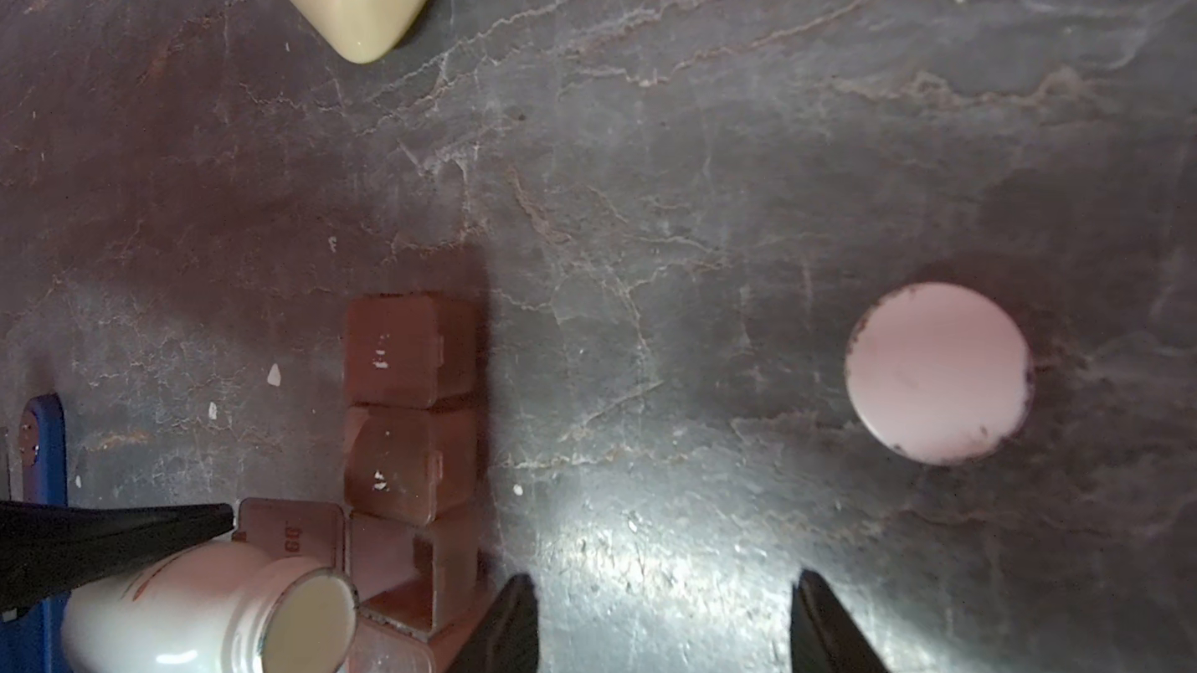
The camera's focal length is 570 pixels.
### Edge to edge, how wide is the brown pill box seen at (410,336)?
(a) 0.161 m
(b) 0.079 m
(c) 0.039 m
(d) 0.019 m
c

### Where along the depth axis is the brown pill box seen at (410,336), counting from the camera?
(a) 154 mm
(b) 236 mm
a

